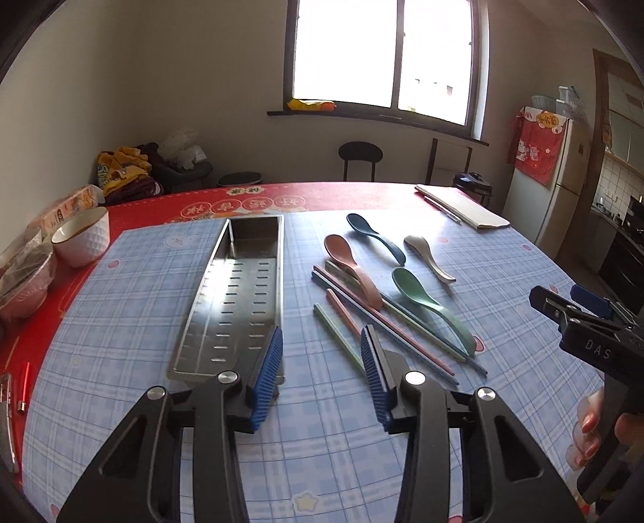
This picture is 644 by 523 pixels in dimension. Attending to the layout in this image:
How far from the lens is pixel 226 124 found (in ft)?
3.520

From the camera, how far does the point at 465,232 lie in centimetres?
47.7

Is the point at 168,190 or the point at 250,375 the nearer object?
the point at 250,375

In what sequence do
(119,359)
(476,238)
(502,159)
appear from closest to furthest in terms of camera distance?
1. (119,359)
2. (476,238)
3. (502,159)

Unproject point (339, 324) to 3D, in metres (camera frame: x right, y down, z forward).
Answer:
(0.021, 0.062, 0.267)

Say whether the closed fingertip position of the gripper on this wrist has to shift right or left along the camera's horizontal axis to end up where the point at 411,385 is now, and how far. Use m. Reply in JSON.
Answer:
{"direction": "right", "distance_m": 0.030}

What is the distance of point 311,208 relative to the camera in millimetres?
516

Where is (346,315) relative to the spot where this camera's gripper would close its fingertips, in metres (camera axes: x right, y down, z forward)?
(0.029, 0.018, 0.140)

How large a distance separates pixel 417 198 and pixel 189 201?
1.971ft

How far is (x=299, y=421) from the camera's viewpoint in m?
0.175

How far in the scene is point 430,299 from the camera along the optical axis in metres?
0.282

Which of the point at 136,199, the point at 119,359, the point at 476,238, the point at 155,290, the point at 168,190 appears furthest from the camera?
the point at 168,190

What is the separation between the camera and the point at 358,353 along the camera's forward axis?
0.237m

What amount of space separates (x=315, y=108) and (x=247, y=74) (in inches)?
16.43

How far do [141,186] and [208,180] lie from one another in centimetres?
56.8

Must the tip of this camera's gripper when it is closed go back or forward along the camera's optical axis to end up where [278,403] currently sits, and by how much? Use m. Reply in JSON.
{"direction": "forward", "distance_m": 0.057}

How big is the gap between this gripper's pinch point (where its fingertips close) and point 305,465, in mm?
116

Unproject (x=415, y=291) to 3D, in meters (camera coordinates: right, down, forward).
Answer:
(0.121, 0.030, 0.298)

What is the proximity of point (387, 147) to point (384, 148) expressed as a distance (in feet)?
0.068

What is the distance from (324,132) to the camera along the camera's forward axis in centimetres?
121.7

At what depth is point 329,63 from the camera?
3.578ft

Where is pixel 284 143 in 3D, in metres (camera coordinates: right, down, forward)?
(-0.190, -0.667, 1.209)

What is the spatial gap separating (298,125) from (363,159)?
403mm

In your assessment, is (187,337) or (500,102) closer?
(187,337)

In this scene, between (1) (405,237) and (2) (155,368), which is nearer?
(2) (155,368)

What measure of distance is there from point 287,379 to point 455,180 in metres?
1.519

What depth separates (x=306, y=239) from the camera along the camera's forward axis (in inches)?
16.13
